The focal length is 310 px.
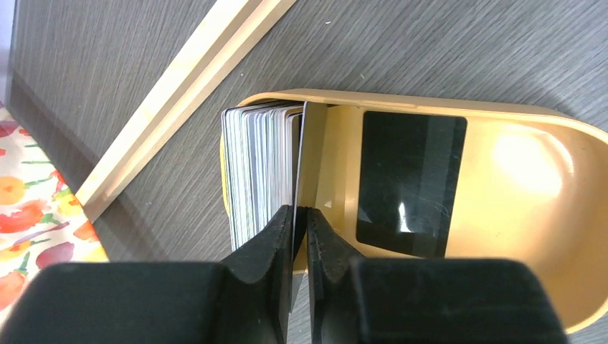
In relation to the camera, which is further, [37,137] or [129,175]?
[37,137]

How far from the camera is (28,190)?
10.76 inches

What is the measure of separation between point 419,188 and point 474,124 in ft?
0.143

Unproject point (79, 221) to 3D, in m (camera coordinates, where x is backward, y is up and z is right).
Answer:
(-0.276, -0.043, -0.202)

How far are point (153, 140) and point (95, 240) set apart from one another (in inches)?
4.47

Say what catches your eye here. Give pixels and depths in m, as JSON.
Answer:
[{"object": "black card", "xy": [409, 183], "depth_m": 0.174}]

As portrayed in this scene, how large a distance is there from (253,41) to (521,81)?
144 mm

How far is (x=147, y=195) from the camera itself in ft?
1.002

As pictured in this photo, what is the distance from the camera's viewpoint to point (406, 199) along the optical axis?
0.584ft

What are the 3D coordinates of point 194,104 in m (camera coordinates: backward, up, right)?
(-0.223, 0.050, -0.079)

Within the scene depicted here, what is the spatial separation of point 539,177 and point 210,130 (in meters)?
0.211

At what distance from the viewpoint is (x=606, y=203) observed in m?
0.130

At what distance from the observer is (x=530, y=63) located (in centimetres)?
13.9

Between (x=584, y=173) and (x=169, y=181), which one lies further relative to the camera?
(x=169, y=181)

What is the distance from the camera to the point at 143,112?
0.202 m

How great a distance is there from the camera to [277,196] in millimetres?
141

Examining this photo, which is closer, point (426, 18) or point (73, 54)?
point (426, 18)

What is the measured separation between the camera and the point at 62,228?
270mm
